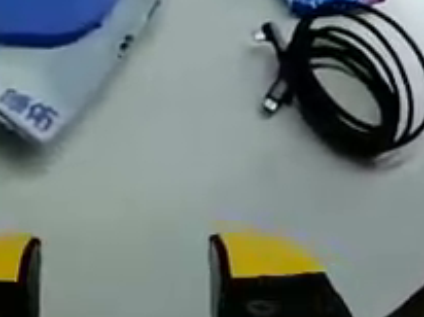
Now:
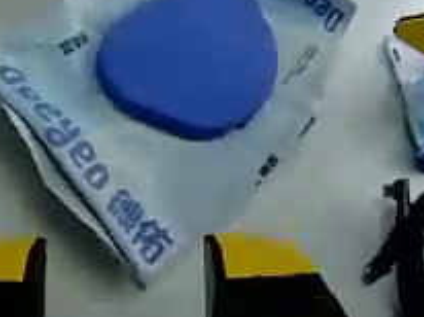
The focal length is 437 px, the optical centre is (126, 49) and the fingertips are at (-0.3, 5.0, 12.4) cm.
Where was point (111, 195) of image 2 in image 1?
[1, 93]
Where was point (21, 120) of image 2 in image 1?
out of view
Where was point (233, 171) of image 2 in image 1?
[99, 55]
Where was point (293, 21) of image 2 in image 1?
out of view
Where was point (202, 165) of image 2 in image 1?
[72, 58]
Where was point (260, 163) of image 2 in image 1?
[119, 43]
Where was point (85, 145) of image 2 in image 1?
out of view
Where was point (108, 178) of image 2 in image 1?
out of view
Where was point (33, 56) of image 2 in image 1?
out of view
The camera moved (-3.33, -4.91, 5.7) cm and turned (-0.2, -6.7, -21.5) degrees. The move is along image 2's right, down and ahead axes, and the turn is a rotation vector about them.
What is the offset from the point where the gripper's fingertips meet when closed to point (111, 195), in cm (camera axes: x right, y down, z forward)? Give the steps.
In image 1: (1, 93)
Lens distortion: small
Corrected for the turn = (1, 93) rotated by (0.2, 6.7, 21.5) degrees = (47, 52)
Parallax in y = 52 - 195 = -143 px
Pixels from centre = 52 - 49 = 3 px
Depth = (focal length × move down - pixels from centre × move ahead) / parallax = (437 × (-4.91) - 3 × 5.7) / (-143) = (-2145.67 - 17.1) / (-143) = -2162.77 / (-143) = 15.1 cm
Right of the camera ≈ -0.5 cm
Down from the camera ≈ 5.3 cm
From the fingertips = (right, down, depth) - fingertips = (-0.5, 5.3, 15.1) - (-0.3, 5.0, 12.4) = (-0.2, 0.3, 2.7) cm
Between the fingers? no
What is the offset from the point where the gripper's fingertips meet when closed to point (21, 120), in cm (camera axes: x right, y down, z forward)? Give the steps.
In image 1: out of view, so can't triangulate
Depth ≈ 14.0 cm
Right of the camera = (x - centre x) × depth / focal length = (21 - 126) × 14.0 / 437 = -3.4 cm
Down from the camera = (y - centre y) × depth / focal length = (120 - 49) × 14.0 / 437 = 2.3 cm
From the fingertips = (right, down, depth) - fingertips = (-3.4, 2.3, 14.0) - (-0.3, 5.0, 12.4) = (-3.1, -2.7, 1.6) cm
Between the fingers? no
